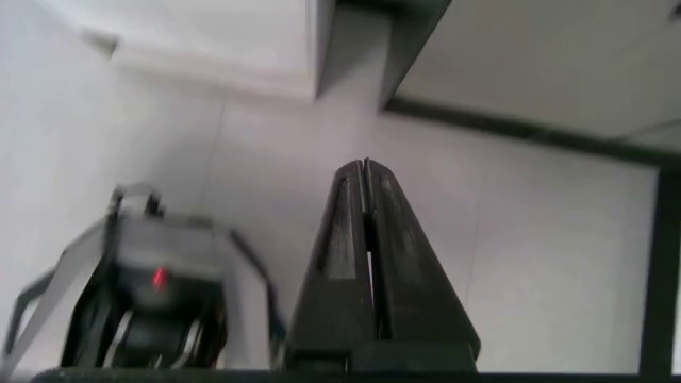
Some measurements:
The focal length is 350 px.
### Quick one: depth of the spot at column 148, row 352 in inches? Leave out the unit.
35.2

